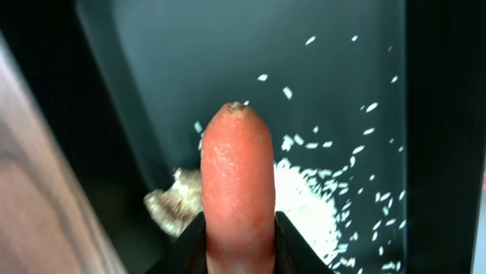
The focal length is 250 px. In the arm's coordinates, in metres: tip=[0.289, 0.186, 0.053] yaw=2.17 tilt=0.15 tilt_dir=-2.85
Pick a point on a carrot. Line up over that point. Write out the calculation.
Carrot: pixel (237, 152)
Where the gripper would land: (240, 225)
Error right in the picture ≈ -0.002 m
Error up in the picture ≈ 0.035 m
Picture right, in the arm's axes = (cos(yaw), sin(yaw)) = (cos(2.17), sin(2.17)) = (-0.564, 0.826)
Picture up, in the arm's axes = (-sin(yaw), cos(yaw)) = (-0.826, -0.564)
Move = error right * picture right + error up * picture up = -0.002 * (-0.564, 0.826) + 0.035 * (-0.826, -0.564) = (-0.028, -0.021) m
New position = tip + move = (0.289, 0.186) + (-0.028, -0.021) = (0.261, 0.165) m
Distance to move = sqrt((-0.028)^2 + (-0.021)^2) = 0.035 m
Lined up already (within 0.02 m)? 0.035 >= 0.02, so no
